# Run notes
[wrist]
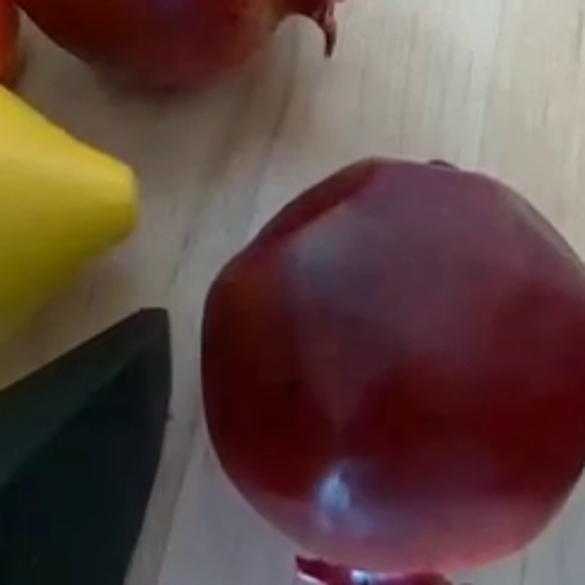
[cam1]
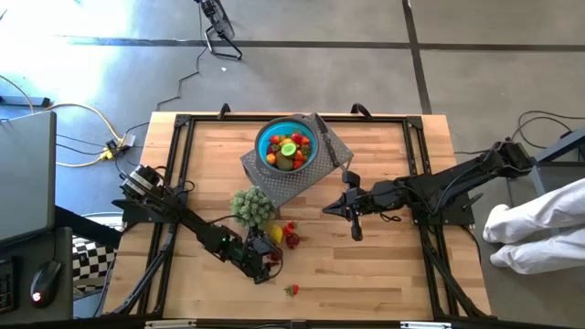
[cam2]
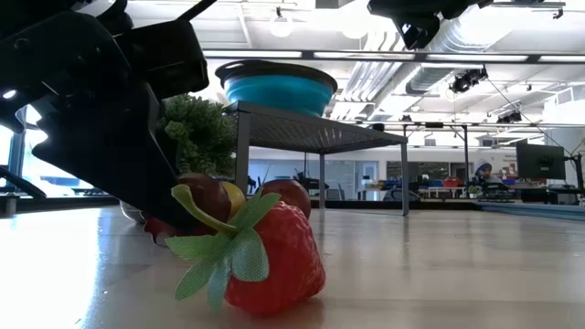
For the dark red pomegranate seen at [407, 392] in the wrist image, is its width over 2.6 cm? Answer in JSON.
{"estimate": true}
